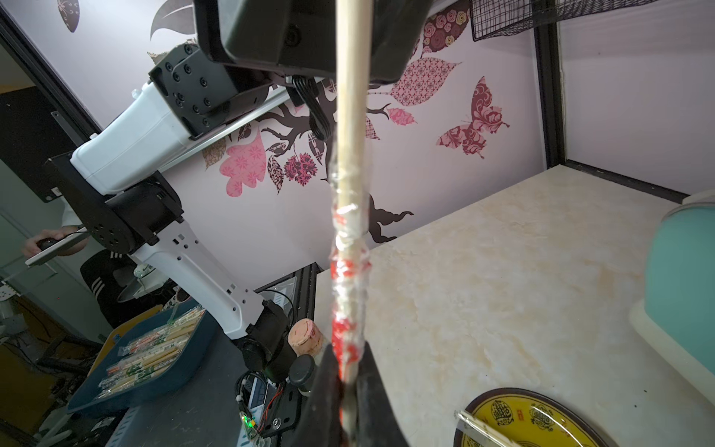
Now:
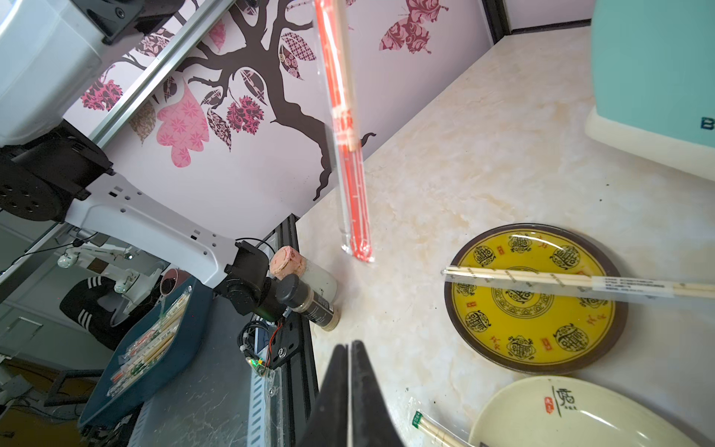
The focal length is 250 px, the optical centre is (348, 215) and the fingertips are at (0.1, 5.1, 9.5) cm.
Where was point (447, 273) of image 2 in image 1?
[460, 419]
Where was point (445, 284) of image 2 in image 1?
[456, 431]
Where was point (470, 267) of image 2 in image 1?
[486, 424]
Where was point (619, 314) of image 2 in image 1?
out of view
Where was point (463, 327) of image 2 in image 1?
out of view
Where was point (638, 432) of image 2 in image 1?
out of view
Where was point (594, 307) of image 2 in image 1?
out of view
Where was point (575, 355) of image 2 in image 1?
out of view
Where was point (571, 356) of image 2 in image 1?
out of view
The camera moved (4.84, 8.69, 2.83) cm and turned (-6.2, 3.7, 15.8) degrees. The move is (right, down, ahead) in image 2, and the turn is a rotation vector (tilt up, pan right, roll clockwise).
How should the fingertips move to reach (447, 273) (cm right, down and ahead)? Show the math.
Same point in image 1: (460, 419)
Lens distortion: small, but non-square pixels can throw off triangulation
Depth by eye ~ 30.4 cm
Right of the camera ~ 12.0 cm
Down from the camera ~ 6.7 cm
Offset = (right, down, depth) - fingertips = (12.0, 6.7, 30.4) - (0.1, 5.1, 9.5) = (11.9, 1.6, 20.9) cm
Is that point where the fingertips would close? no
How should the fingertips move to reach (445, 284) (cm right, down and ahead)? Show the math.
Same point in image 1: (456, 431)
Lens distortion: small, but non-square pixels can throw off triangulation
Depth by eye ~ 30.5 cm
Right of the camera ~ 11.8 cm
Down from the camera ~ 7.9 cm
Offset = (right, down, depth) - fingertips = (11.8, 7.9, 30.5) - (0.1, 5.1, 9.5) = (11.7, 2.8, 21.0) cm
Is that point where the fingertips would close? no
